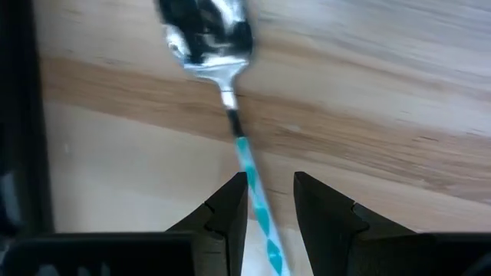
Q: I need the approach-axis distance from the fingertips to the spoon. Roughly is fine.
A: 24 mm
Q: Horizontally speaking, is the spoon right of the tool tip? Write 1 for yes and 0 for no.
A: 0
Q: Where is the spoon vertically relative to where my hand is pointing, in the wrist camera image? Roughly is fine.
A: Up 63 mm
